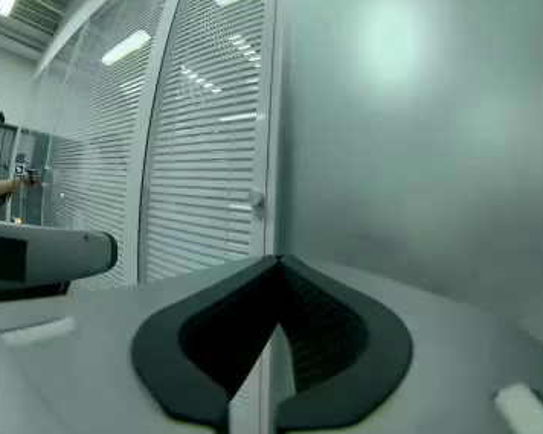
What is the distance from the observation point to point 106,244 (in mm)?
116

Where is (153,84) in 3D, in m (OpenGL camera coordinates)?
(-0.343, 0.351, -0.537)

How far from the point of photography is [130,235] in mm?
613

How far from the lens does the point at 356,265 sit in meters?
0.35

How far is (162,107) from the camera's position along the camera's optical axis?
0.54 metres

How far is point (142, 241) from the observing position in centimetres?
60.1

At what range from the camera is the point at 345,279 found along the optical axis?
357 millimetres

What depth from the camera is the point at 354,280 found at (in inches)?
13.87

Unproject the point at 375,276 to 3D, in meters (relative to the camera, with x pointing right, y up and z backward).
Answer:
(0.154, -0.095, -0.337)

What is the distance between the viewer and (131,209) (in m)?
0.60

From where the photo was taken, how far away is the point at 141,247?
605 mm
